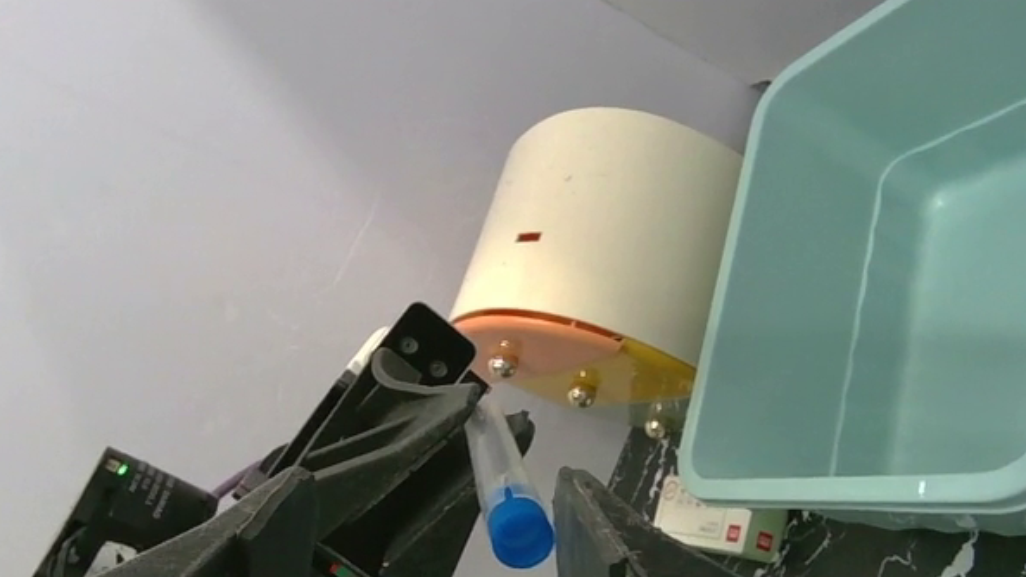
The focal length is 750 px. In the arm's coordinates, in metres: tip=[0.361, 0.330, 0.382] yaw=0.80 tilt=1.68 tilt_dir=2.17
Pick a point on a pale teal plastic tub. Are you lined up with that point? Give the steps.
Pale teal plastic tub: pixel (949, 372)
Going straight down, the gripper lands at: (495, 508)
Offset right in the picture ≈ 0.002 m
Offset up in the picture ≈ 0.264 m
Picture right, in the arm's axes = (cos(yaw), sin(yaw)) = (cos(0.80), sin(0.80)) = (0.697, 0.717)
Picture up, in the arm's axes = (-sin(yaw), cos(yaw)) = (-0.717, 0.697)
Move = offset right * picture right + offset up * picture up = 0.002 * (0.697, 0.717) + 0.264 * (-0.717, 0.697) = (-0.188, 0.185) m
Goal = tip + move = (0.361, 0.330) + (-0.188, 0.185) = (0.173, 0.515) m
Length of the move = sqrt((-0.188)^2 + 0.185^2) = 0.264 m
Lined up (within 0.02 m)? 0.264 >= 0.02, so no
